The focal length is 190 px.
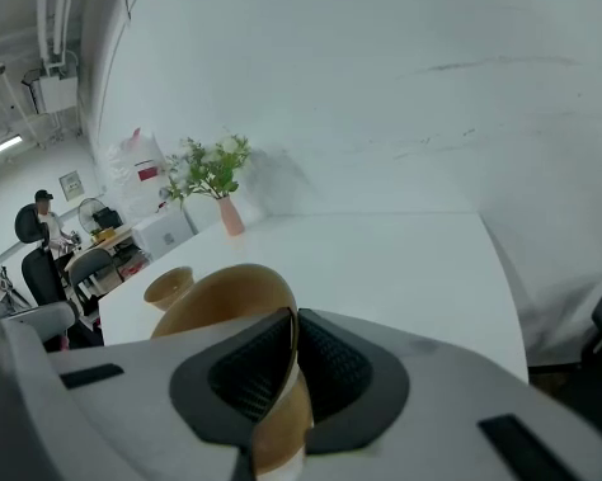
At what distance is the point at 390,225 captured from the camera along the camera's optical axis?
413mm

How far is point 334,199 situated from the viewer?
0.518 metres

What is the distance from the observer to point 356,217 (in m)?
0.490

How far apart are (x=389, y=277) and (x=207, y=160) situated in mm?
512

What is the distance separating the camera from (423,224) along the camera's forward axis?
377mm

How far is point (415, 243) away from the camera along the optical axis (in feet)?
1.107

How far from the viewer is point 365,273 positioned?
0.316 metres

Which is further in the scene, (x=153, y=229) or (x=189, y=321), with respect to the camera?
(x=153, y=229)

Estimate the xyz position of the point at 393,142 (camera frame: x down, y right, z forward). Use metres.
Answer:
(-0.208, 0.202, 0.360)

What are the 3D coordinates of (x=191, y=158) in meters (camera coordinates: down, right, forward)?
(-0.216, -0.295, 0.437)

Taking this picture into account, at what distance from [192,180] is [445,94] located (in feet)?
2.050

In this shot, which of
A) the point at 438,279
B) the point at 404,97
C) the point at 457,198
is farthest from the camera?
the point at 457,198

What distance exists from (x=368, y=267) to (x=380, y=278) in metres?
0.035

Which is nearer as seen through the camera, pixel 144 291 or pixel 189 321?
pixel 189 321

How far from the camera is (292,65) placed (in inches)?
13.94

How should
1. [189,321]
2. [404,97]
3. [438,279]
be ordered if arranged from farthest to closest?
[404,97], [438,279], [189,321]

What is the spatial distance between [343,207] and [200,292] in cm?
44.2

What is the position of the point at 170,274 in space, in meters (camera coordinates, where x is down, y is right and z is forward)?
(0.085, -0.299, 0.391)

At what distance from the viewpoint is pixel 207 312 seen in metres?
0.145

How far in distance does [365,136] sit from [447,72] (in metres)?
0.219

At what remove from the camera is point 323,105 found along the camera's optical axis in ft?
1.264

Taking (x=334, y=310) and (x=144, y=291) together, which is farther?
(x=144, y=291)

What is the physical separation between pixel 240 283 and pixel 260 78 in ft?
1.804
